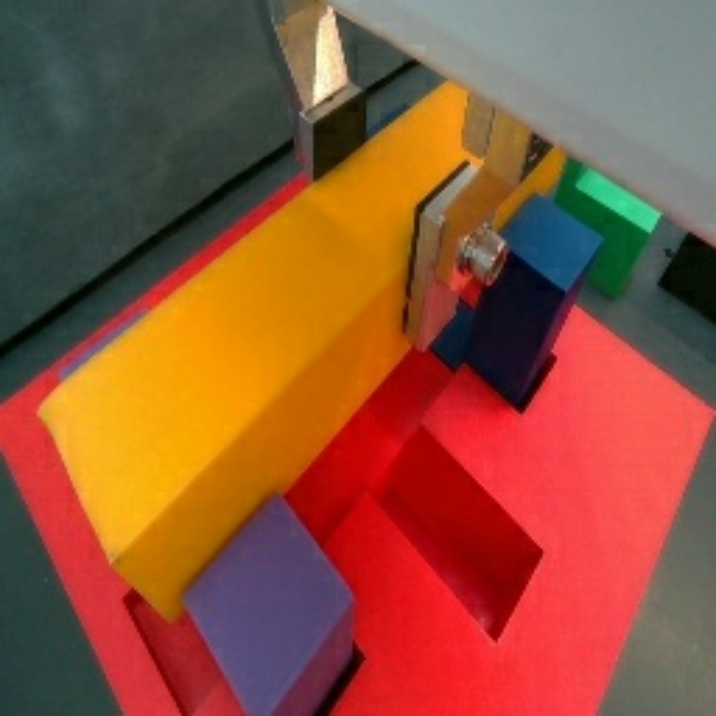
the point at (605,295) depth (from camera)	30 cm
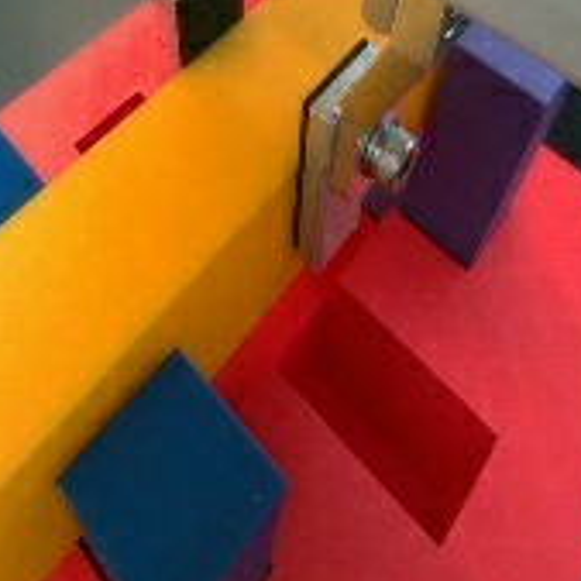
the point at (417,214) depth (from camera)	20 cm
